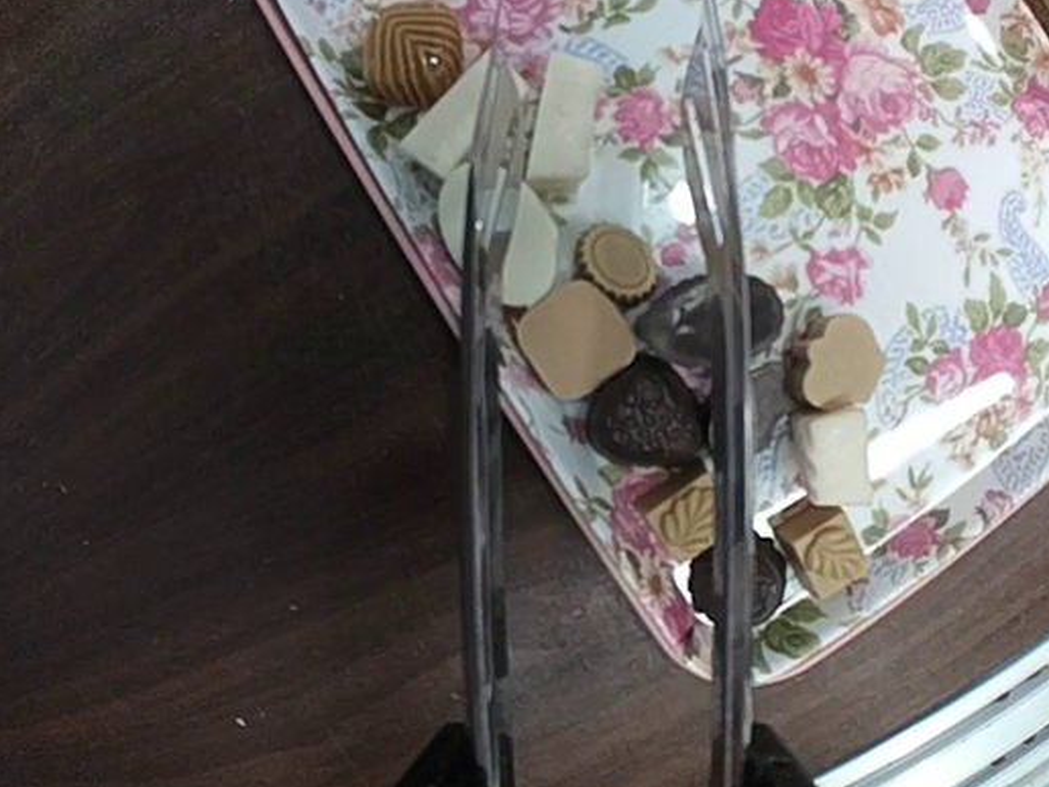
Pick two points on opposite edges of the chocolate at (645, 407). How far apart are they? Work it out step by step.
True size ≈ 2.8 cm
Endpoints: (645, 355), (645, 463)
Size in pixels = 463 - 355 = 108 px
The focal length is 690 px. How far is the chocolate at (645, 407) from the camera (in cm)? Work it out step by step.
Depth = focal length × true size / size in pixels = 690 × 2.8 / 108 = 17.9 cm
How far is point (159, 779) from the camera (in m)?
0.196
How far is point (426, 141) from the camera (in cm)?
16.3
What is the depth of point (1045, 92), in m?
0.186
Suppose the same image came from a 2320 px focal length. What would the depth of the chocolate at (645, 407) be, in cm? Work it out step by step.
Depth = focal length × true size / size in pixels = 2320 × 2.8 / 108 = 60.1 cm
